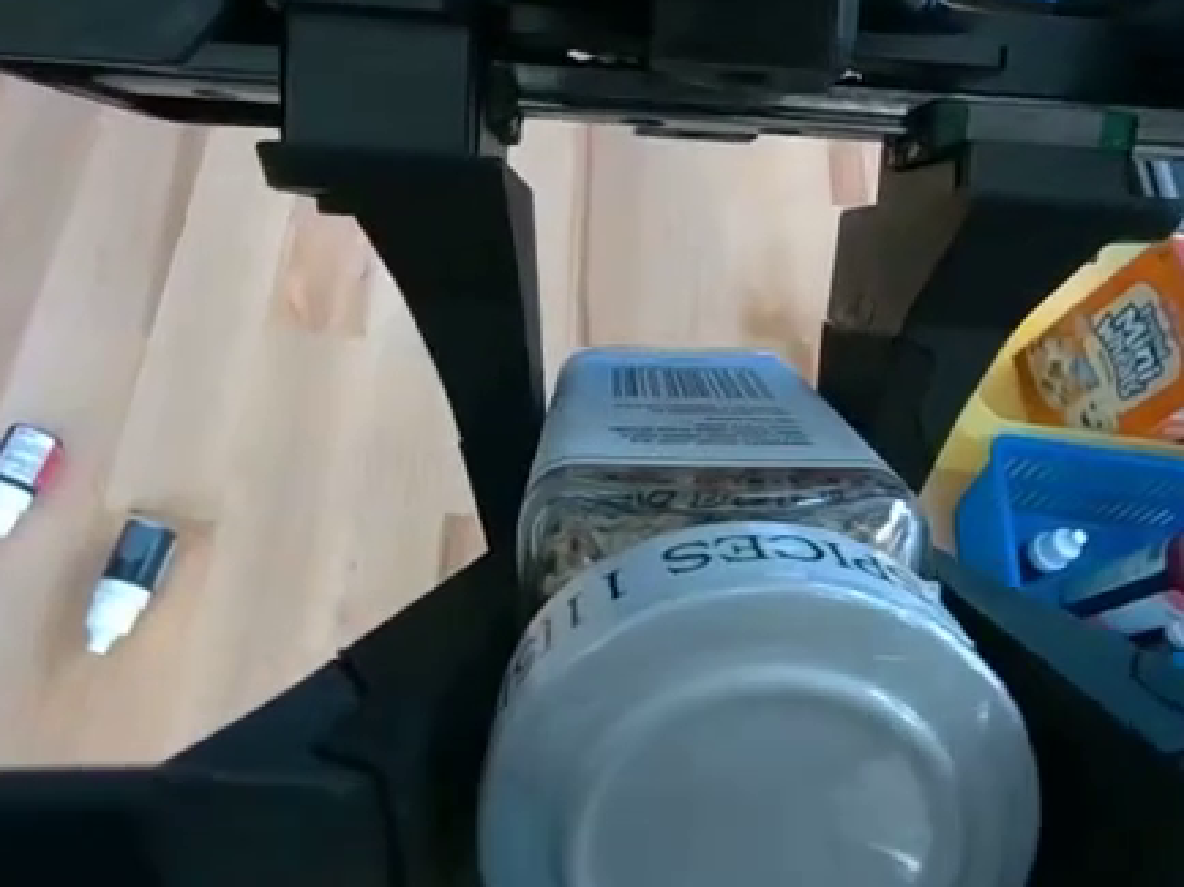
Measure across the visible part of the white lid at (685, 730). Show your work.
True span ≈ 3.9 cm
Edge pixels: (495, 730), (1021, 730)
Span in pixels = 1021 − 495 = 526 px
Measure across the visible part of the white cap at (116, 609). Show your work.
True span ≈ 2.6 cm
Edge pixels: (104, 653), (125, 583)
Span in pixels = √((125 − 104)² + (653 − 583)²) = 73 px
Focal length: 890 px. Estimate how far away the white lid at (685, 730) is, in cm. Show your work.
Distance = focal length × true span / span in pixels = 890 × 3.9 / 526 = 6.6 cm
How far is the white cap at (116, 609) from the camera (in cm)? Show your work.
Distance = focal length × true span / span in pixels = 890 × 2.6 / 73 = 31.7 cm
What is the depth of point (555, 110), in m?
0.125
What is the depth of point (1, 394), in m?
0.352
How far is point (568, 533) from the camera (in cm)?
8.7
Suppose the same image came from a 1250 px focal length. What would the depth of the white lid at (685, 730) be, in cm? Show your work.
Distance = focal length × true span / span in pixels = 1250 × 3.9 / 526 = 9.3 cm
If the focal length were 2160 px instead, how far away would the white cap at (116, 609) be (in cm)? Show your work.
Distance = focal length × true span / span in pixels = 2160 × 2.6 / 73 = 76.9 cm
